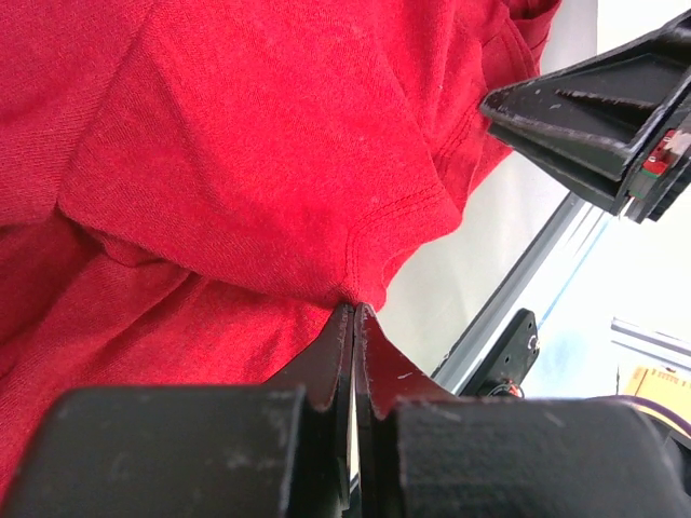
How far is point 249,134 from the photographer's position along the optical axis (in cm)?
13.0

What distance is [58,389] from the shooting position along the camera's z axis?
4.60 inches

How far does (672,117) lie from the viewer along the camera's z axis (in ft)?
0.56

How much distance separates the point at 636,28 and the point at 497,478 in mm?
433

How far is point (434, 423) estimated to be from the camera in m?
0.03

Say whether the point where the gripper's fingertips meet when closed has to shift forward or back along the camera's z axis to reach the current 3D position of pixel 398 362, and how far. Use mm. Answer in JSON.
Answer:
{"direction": "back", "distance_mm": 55}

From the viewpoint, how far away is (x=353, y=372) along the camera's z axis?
0.292 ft

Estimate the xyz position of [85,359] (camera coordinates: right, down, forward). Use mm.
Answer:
(-76, 29, 119)

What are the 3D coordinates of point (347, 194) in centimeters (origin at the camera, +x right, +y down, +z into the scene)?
(-0.1, -2.4, 15.9)

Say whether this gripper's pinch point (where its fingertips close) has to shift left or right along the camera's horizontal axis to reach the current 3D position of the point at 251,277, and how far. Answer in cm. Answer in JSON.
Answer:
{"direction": "left", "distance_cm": 3.4}

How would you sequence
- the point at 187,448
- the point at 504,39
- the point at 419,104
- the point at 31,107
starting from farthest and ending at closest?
the point at 504,39 → the point at 419,104 → the point at 31,107 → the point at 187,448

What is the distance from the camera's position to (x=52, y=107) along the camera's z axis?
94mm

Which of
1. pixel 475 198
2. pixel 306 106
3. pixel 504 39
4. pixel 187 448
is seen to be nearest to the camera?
pixel 187 448

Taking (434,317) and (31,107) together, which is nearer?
(31,107)

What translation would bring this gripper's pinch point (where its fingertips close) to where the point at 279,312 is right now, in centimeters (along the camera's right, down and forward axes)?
(-2.8, 0.1, 1.2)

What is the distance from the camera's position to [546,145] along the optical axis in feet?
0.68

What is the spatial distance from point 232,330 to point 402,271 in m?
0.11

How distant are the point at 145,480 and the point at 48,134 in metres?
0.09

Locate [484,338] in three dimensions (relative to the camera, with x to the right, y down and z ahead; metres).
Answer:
(0.104, 0.061, 0.327)

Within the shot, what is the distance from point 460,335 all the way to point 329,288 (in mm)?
183

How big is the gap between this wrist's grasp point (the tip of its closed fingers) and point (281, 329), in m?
0.03

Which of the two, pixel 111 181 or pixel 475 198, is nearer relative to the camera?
pixel 111 181

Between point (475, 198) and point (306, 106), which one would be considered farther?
point (475, 198)

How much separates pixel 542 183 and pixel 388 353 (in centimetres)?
27.9

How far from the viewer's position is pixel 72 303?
4.37 inches

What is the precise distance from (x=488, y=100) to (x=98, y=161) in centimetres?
18.8

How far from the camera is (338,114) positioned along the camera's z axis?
0.15 m
